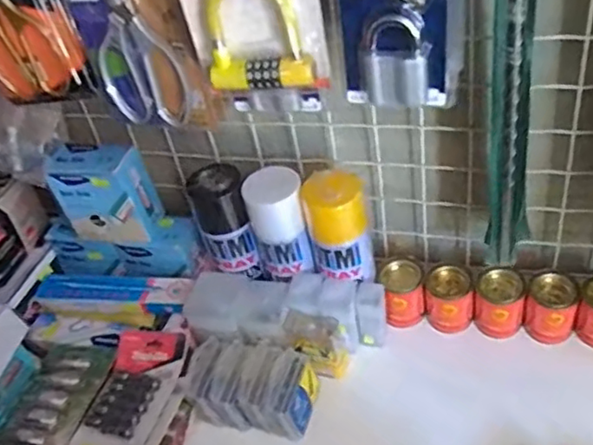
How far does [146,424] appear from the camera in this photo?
65.9 cm

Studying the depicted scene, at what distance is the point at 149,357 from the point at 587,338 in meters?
0.49

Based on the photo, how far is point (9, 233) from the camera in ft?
2.62

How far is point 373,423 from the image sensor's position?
0.76 m

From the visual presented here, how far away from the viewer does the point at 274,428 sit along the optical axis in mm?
680

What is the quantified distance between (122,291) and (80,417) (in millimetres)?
152

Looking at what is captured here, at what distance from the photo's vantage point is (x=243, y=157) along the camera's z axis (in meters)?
0.76

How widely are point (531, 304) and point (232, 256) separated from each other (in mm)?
347

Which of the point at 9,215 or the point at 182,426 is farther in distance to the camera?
the point at 9,215

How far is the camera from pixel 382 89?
48.2 centimetres

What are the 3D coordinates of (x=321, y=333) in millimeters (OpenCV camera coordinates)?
(29, 122, 687)

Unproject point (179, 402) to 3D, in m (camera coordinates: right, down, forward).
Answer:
(-0.122, 0.192, 0.688)

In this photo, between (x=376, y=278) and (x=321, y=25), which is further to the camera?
(x=376, y=278)

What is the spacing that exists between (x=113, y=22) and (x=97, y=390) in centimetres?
38.9

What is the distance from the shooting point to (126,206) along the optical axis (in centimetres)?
74.3

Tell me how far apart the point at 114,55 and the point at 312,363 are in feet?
1.27

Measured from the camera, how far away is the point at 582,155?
64.9 cm

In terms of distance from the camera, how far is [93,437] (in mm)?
667

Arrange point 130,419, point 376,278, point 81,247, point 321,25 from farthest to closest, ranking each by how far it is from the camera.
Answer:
point 81,247, point 376,278, point 130,419, point 321,25

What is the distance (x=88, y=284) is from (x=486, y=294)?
19.48 inches

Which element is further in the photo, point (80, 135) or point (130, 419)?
point (80, 135)

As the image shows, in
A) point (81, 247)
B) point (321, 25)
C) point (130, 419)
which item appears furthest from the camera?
point (81, 247)

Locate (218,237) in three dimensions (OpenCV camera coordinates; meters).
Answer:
(-0.085, 0.016, 0.710)
